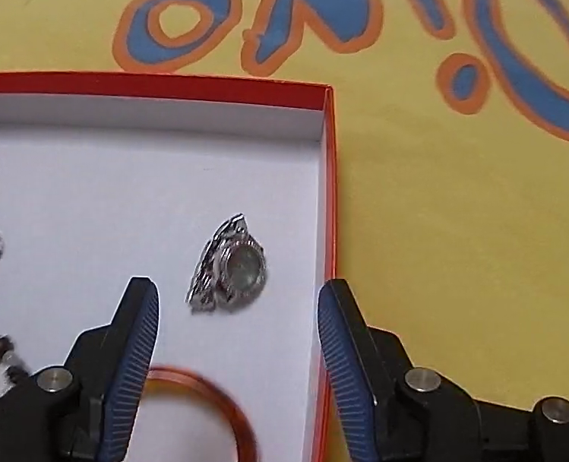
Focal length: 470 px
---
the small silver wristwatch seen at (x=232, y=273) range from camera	19.5 cm
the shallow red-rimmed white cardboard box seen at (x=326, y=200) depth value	18.8 cm
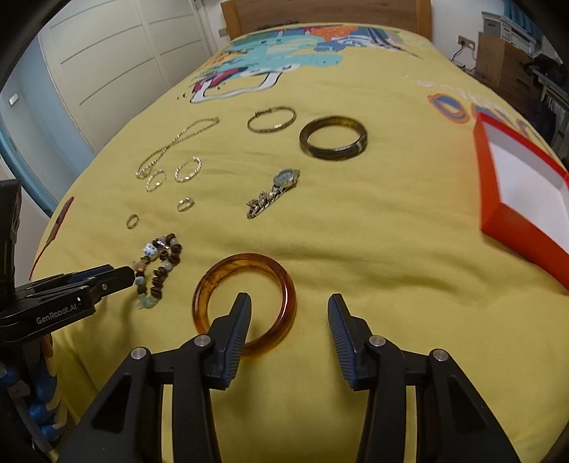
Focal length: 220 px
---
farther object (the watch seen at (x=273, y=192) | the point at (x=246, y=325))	the watch seen at (x=273, y=192)
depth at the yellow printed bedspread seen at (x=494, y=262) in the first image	20.1 cm
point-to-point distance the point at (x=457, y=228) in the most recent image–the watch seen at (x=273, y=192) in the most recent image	16.2 cm
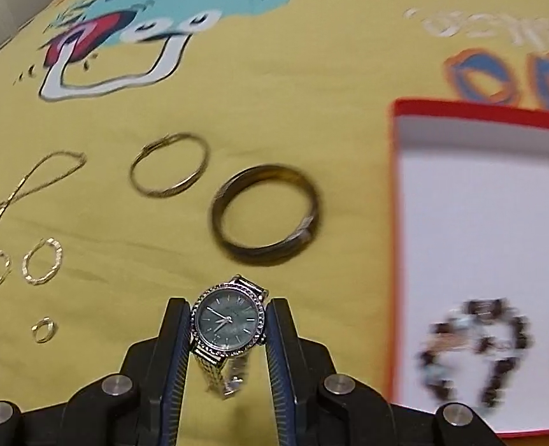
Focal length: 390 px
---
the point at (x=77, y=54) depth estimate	52.1 cm
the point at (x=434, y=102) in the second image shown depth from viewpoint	24.8 cm
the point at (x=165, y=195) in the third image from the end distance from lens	21.6 cm
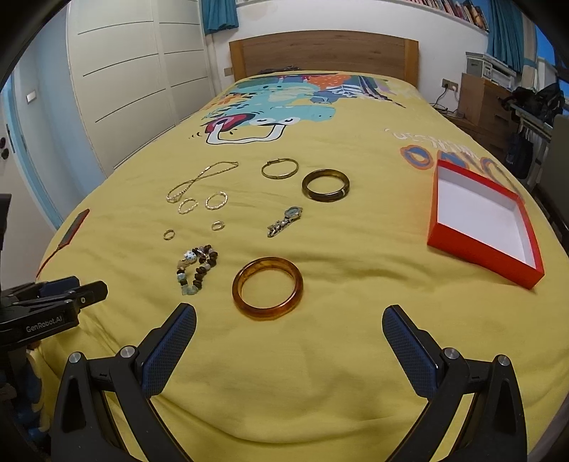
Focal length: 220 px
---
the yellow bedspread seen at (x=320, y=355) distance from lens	16.8 cm
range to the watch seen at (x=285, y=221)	29.4 cm
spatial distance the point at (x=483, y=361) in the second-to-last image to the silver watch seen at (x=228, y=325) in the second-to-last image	15.0 cm
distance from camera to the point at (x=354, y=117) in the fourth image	59.2 cm
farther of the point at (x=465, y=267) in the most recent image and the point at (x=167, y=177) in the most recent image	the point at (x=167, y=177) in the most recent image
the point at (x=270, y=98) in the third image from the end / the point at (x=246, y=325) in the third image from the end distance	35.2 cm
